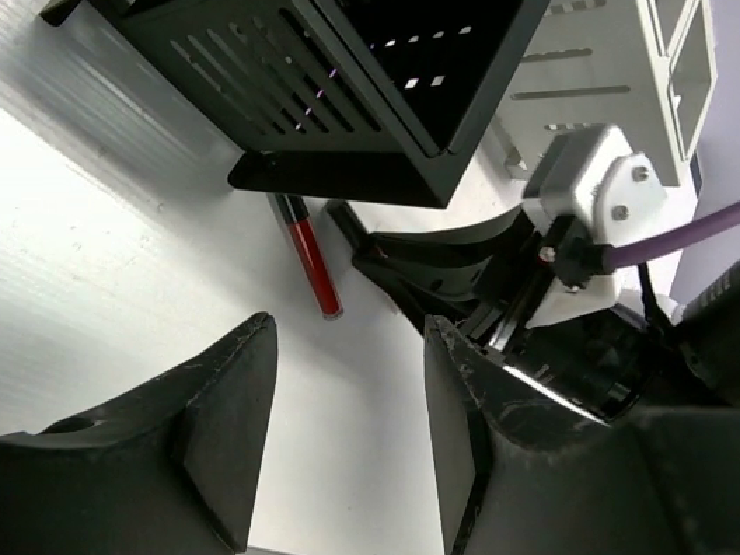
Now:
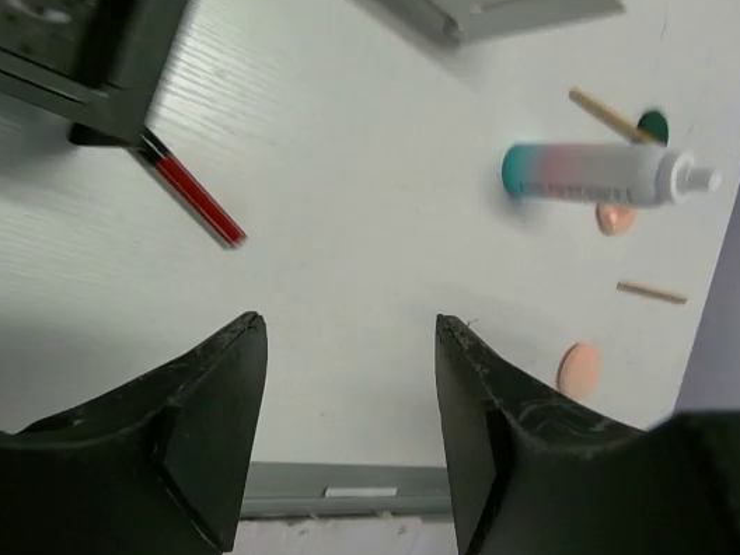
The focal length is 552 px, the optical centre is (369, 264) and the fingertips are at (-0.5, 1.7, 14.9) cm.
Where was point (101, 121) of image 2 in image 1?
[432, 176]
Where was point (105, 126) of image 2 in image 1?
[432, 182]
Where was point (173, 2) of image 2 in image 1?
[484, 111]
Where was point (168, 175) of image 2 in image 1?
[301, 237]
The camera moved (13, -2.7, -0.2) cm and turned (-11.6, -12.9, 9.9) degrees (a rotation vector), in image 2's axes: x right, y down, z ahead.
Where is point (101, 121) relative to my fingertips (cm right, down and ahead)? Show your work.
In image 1: (432, 176)
Lens distortion: small
Without the rotation = (432, 176) rotated by (11.6, 12.9, -9.9) degrees = (542, 26)
Parallax in x = 542 - 101 = 441 px
Pixels from centre = 542 - 369 = 173 px
Depth = (focal length * move right - pixels from centre * move ahead) / parallax = (552 * 13 - 173 * (-0.2)) / 441 = (7176 - (-34.6)) / 441 = 7210.6 / 441 = 16.4 cm
Right of the camera = (x - centre x) * depth / focal length = (101 - 369) * 16.4 / 552 = -8.0 cm
Down from the camera = (y - centre y) * depth / focal length = (121 - 264) * 16.4 / 552 = -4.2 cm
From the fingertips = (right, down, depth) - fingertips = (-8.0, -4.2, 16.4) - (-0.5, 1.7, 14.9) = (-7.5, -5.9, 1.5) cm
If I closed now, would that point be between the fingertips? no
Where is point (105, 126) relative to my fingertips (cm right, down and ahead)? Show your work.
In image 1: (432, 182)
Lens distortion: small
Without the rotation = (432, 182) rotated by (11.6, 12.9, -9.9) degrees = (543, 33)
Parallax in x = 543 - 105 = 438 px
Pixels from centre = 543 - 369 = 174 px
Depth = (focal length * move right - pixels from centre * move ahead) / parallax = (552 * 13 - 174 * (-0.2)) / 438 = (7176 - (-34.8)) / 438 = 7210.8 / 438 = 16.5 cm
Right of the camera = (x - centre x) * depth / focal length = (105 - 369) * 16.5 / 552 = -7.9 cm
Down from the camera = (y - centre y) * depth / focal length = (126 - 264) * 16.5 / 552 = -4.1 cm
From the fingertips = (right, down, depth) - fingertips = (-7.9, -4.1, 16.5) - (-0.5, 1.7, 14.9) = (-7.4, -5.8, 1.6) cm
If I closed now, would that point be between the fingertips? no
